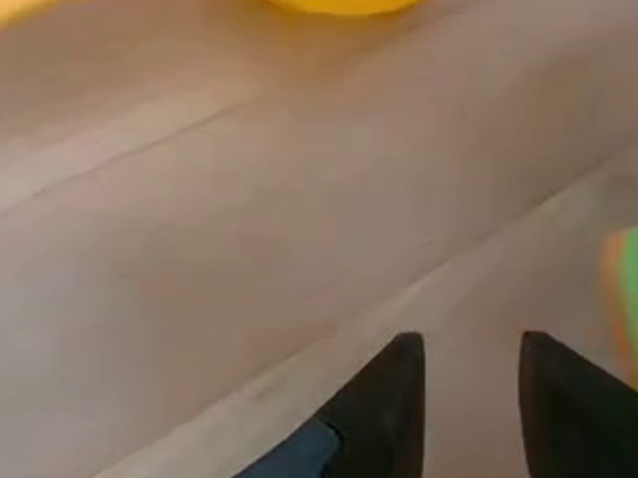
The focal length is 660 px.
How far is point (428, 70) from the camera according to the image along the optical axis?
5.57 inches

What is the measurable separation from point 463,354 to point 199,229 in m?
0.059

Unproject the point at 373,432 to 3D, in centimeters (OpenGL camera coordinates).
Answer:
(0.6, -2.0, -7.0)

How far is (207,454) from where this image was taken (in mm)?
123

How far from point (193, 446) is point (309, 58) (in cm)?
7.8

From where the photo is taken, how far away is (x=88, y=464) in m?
0.119

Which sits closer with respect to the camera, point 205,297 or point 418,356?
point 418,356

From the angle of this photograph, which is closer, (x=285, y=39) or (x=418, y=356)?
(x=418, y=356)

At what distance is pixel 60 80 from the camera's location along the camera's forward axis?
126 millimetres

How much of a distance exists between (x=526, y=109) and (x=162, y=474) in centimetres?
10.6

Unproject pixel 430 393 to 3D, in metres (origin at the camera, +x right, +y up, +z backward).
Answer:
(0.023, -0.031, -0.133)

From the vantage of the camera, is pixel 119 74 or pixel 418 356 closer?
pixel 418 356

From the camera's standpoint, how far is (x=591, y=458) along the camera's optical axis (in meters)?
0.069

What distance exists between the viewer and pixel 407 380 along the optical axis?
0.084 m

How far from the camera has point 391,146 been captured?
138 millimetres

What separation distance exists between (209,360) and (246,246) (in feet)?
0.073

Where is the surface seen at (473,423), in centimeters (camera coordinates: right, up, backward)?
(3.2, -3.8, -13.4)

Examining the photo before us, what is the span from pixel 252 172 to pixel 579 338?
0.261 ft

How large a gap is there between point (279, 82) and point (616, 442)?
9.5 cm

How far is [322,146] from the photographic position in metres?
0.135

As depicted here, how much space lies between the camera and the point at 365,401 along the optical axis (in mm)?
78
